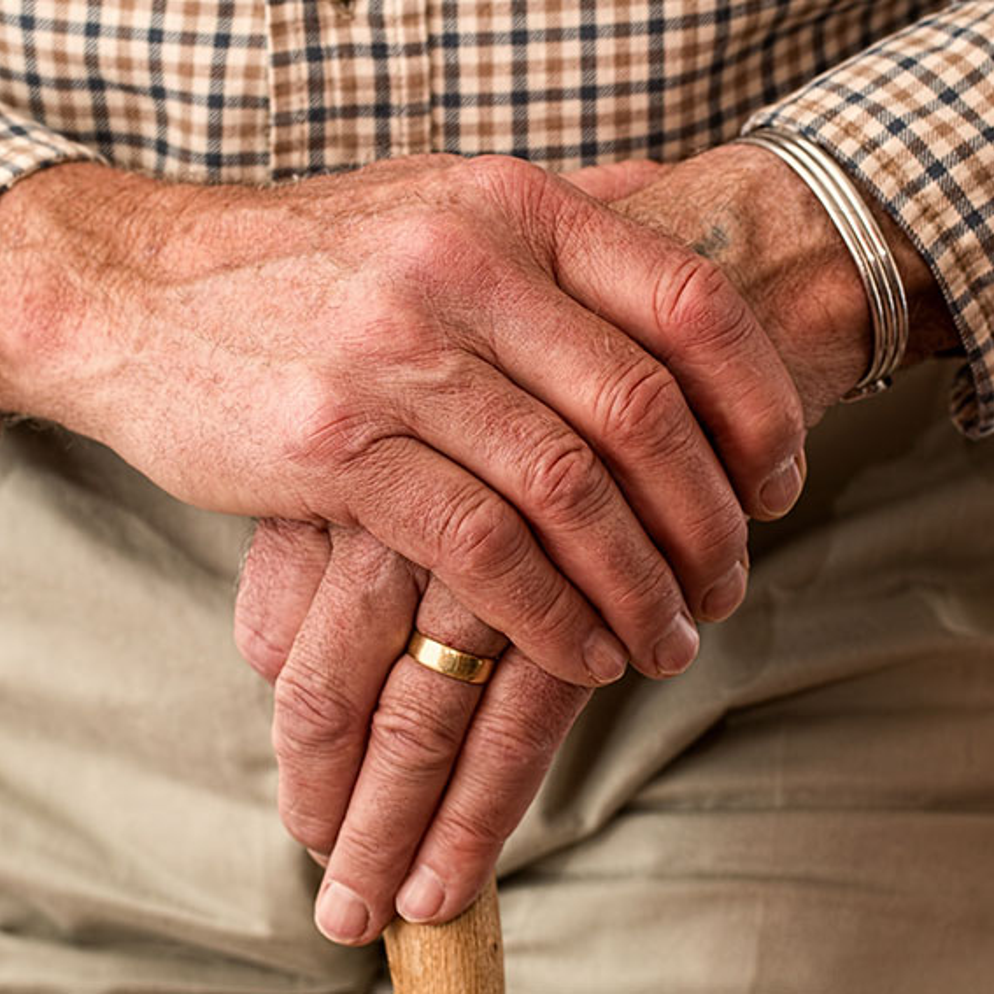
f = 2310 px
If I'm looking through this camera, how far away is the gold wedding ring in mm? 554 mm
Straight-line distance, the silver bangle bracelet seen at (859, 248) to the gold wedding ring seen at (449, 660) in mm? 144 mm
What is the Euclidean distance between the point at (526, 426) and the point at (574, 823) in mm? 157 mm
